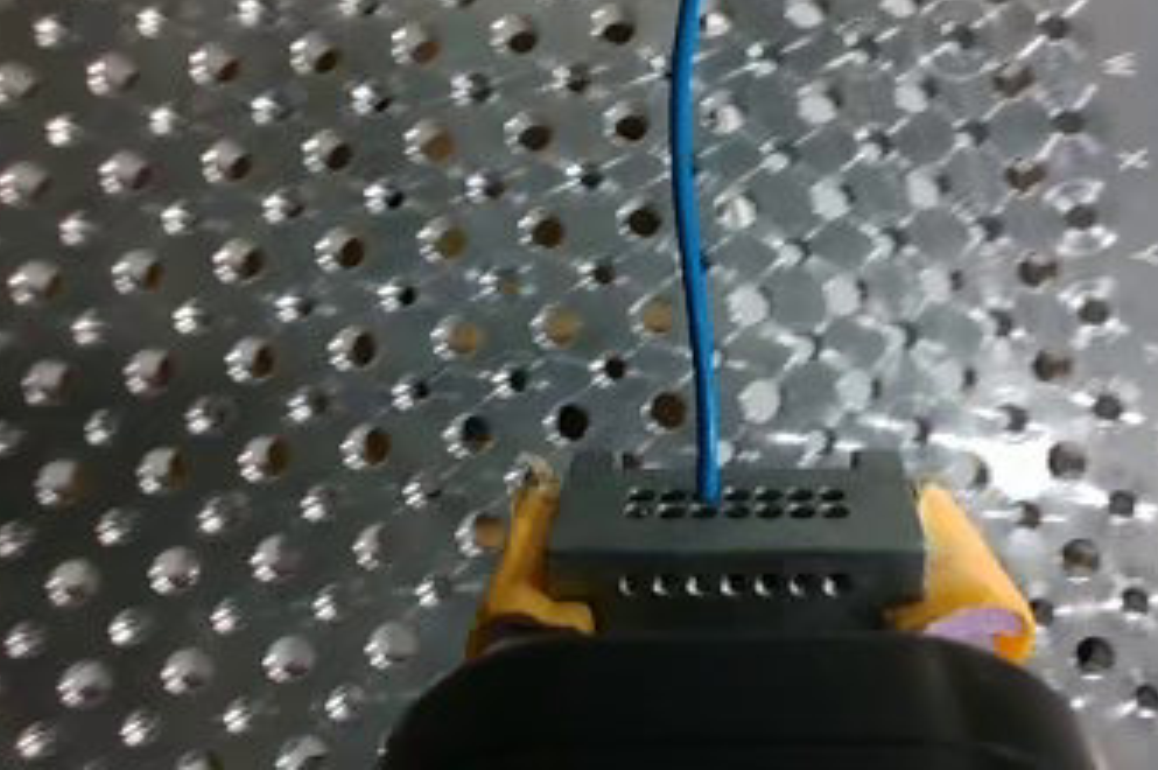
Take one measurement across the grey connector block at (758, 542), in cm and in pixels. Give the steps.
Physical size ~ 4.2 cm
Opposite edges: (551, 542), (921, 542)
Apparent size = 921 - 551 = 370 px
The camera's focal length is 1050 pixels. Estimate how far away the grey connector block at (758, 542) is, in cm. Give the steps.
Distance from the camera = focal length * physical size / apparent size = 1050 * 4.2 / 370 = 11.9 cm
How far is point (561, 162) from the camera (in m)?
0.21
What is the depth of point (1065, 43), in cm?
22.0
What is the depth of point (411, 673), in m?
0.21
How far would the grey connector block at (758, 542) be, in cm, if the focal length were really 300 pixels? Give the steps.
Distance from the camera = focal length * physical size / apparent size = 300 * 4.2 / 370 = 3.4 cm
